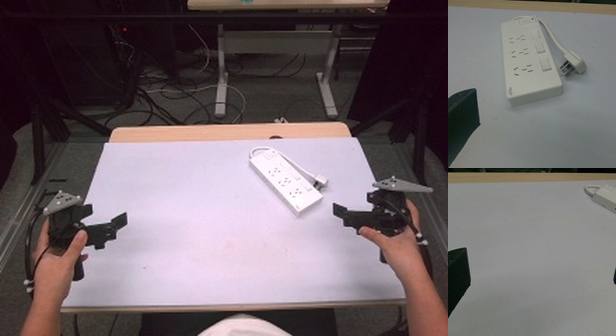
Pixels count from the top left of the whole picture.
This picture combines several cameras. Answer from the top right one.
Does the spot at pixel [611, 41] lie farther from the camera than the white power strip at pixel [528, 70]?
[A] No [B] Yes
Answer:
[B] Yes
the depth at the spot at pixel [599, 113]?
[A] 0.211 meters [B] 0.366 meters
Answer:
[A] 0.211 meters
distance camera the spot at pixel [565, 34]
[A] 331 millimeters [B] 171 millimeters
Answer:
[A] 331 millimeters
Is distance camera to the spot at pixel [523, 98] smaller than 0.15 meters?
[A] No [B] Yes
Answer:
[A] No
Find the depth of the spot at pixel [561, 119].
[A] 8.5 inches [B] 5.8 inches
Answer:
[A] 8.5 inches
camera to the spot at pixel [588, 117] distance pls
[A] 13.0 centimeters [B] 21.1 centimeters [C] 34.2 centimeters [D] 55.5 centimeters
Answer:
[B] 21.1 centimeters
